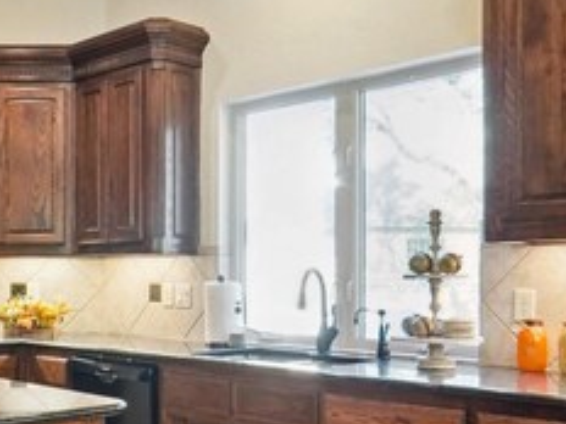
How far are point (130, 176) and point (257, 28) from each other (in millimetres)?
969

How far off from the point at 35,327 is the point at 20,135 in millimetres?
1072

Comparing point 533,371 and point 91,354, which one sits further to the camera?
point 91,354

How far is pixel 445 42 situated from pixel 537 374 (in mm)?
1358

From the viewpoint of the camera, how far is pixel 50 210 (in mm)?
4615

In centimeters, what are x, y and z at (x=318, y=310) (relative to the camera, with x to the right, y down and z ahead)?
(16, 47, 406)

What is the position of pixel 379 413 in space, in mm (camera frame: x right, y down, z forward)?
(310, 668, 2873)

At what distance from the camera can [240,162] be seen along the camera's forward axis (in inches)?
173

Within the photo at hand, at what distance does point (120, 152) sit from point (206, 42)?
72cm

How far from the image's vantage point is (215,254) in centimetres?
438

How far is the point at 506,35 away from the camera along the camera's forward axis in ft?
9.98

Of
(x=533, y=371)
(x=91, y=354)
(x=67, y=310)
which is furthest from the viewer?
(x=67, y=310)

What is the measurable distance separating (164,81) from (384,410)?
7.09 feet

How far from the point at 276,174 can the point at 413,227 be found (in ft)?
2.75

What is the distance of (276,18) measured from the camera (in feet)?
13.8

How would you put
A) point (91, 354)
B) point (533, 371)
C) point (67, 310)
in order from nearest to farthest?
point (533, 371)
point (91, 354)
point (67, 310)

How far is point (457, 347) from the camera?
3.50 meters

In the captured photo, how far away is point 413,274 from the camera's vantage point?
327cm

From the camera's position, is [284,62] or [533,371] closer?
[533,371]

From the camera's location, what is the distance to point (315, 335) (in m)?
4.04

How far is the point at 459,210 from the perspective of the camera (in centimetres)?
356

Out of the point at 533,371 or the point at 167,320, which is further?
the point at 167,320

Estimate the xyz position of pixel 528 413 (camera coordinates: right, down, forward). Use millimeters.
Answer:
(692, 582, 2560)
